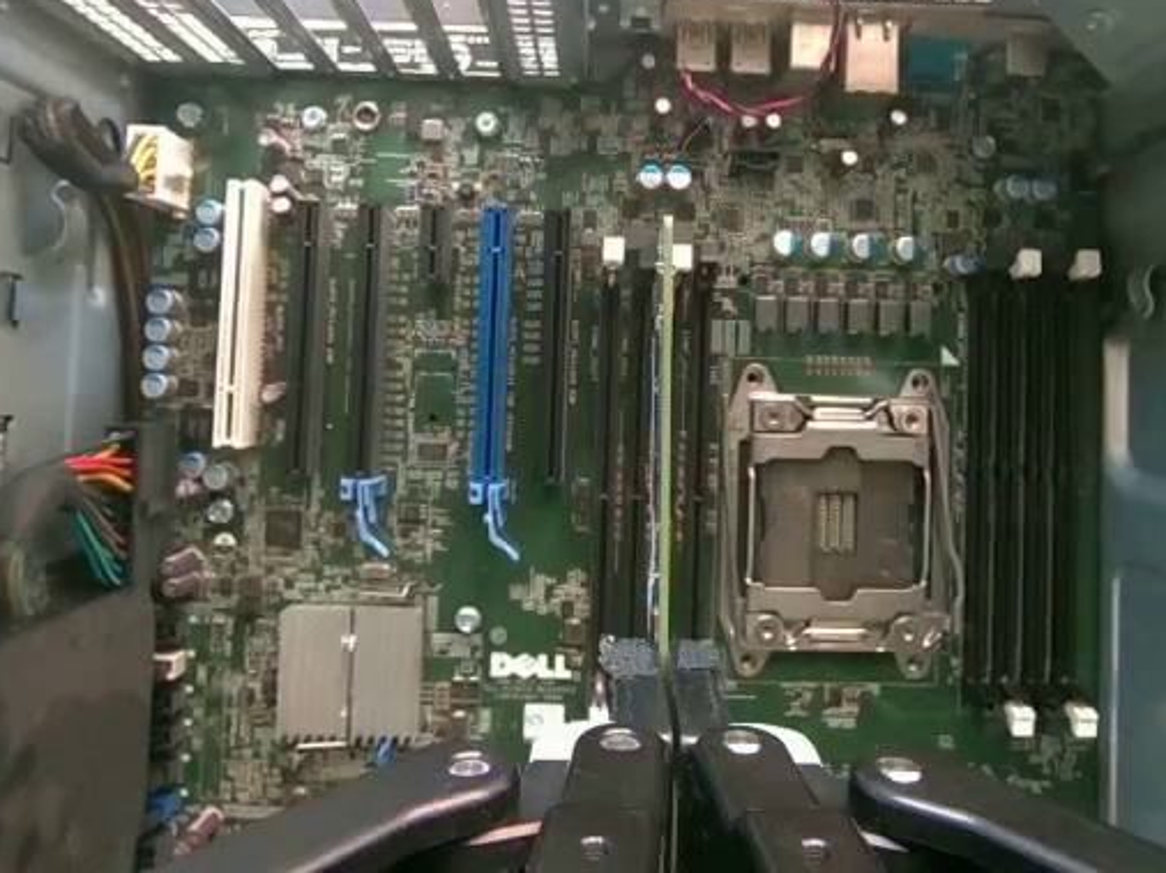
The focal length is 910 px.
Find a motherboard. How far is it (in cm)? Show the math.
Position in the image: (604, 360)
Edge pixels: (186, 437), (1068, 422)
Span in the image = sqrt((1068 - 186)^2 + (437 - 422)^2) = 882 px
Real span: about 29.4 cm
Depth = focal length * real span / span in the image = 910 * 29.4 / 882 = 30.3 cm
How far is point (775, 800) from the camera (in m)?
0.087
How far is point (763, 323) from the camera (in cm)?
30.3
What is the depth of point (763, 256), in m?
0.307
